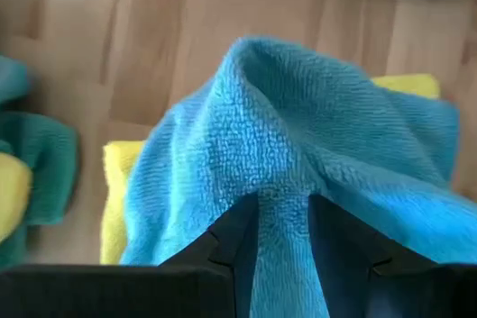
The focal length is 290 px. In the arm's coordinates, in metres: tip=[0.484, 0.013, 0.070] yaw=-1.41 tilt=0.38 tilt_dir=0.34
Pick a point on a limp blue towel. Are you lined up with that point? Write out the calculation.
Limp blue towel: at (288, 131)
Where the gripper would land: (286, 209)
Offset right in the picture ≈ 0.001 m
Offset up in the picture ≈ 0.028 m
Picture right, in the arm's axes = (cos(yaw), sin(yaw)) = (cos(-1.41), sin(-1.41)) = (0.160, -0.987)
Picture up, in the arm's axes = (-sin(yaw), cos(yaw)) = (0.987, 0.160)
Move = offset right × picture right + offset up × picture up = 0.001 × (0.160, -0.987) + 0.028 × (0.987, 0.160) = (0.028, 0.003) m
Goal = tip + move = (0.484, 0.013) + (0.028, 0.003) = (0.512, 0.016) m
Length of the move = √(0.028² + 0.003²) = 0.028 m
Lined up (within 0.02 m)? 0.028 ≥ 0.02, so no
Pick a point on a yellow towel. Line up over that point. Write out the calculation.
Yellow towel: at (418, 84)
Where the gripper would land: (286, 209)
Offset right in the picture ≈ 0.074 m
Offset up in the picture ≈ 0.061 m
Picture right, in the arm's axes = (cos(yaw), sin(yaw)) = (cos(-1.41), sin(-1.41)) = (0.160, -0.987)
Picture up, in the arm's axes = (-sin(yaw), cos(yaw)) = (0.987, 0.160)
Move = offset right × picture right + offset up × picture up = 0.074 × (0.160, -0.987) + 0.061 × (0.987, 0.160) = (0.072, -0.063) m
Goal = tip + move = (0.484, 0.013) + (0.072, -0.063) = (0.556, -0.050) m
Length of the move = √(0.072² + (-0.063)²) = 0.096 m
Already lined up (within 0.02 m)? 0.096 ≥ 0.02, so no
